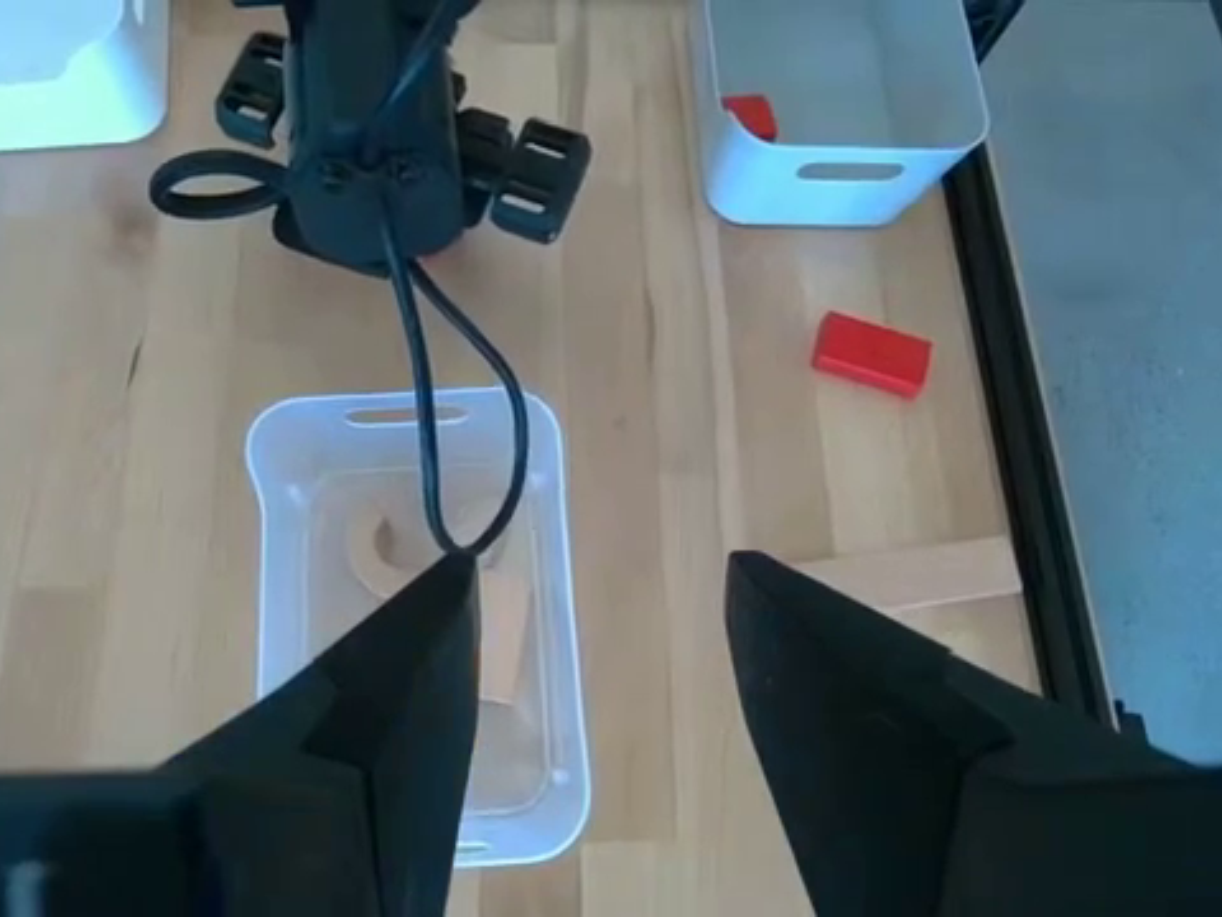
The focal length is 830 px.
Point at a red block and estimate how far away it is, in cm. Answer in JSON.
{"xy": [866, 352], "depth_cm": 46.5}
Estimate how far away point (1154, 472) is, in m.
1.32
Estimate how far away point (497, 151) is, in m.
0.39
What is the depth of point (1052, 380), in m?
1.36
